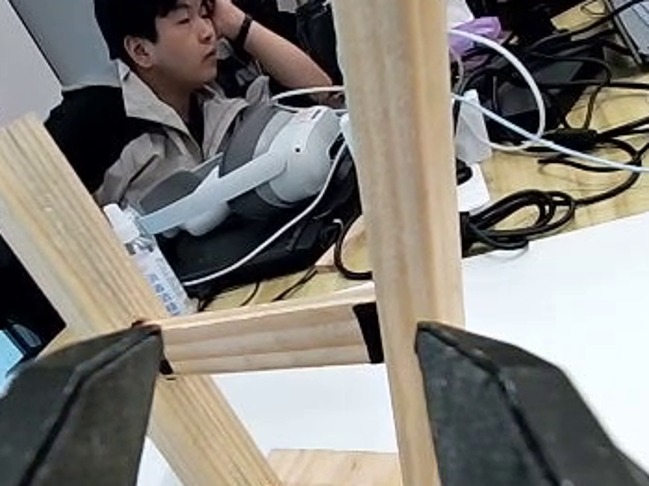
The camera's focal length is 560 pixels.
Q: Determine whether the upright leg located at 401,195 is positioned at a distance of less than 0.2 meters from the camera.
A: yes
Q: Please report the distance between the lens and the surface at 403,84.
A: around 0.134 meters
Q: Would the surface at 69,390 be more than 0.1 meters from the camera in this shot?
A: no
